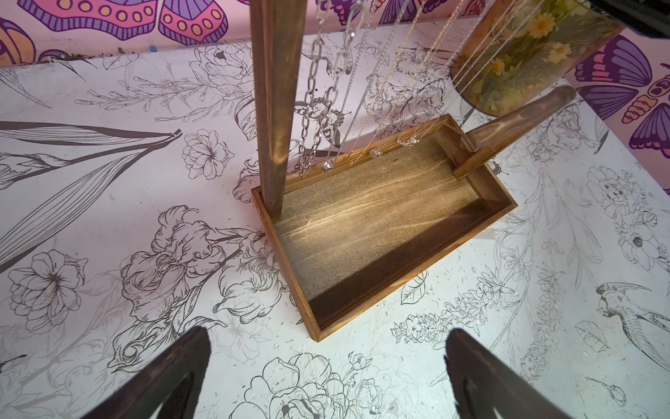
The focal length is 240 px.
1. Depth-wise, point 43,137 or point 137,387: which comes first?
point 137,387
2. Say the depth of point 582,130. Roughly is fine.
about 491 mm
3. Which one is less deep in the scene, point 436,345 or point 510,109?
point 436,345
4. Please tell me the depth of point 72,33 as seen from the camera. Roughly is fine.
about 286 mm
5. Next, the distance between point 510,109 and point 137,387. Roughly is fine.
about 557 mm
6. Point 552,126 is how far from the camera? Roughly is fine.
about 473 mm
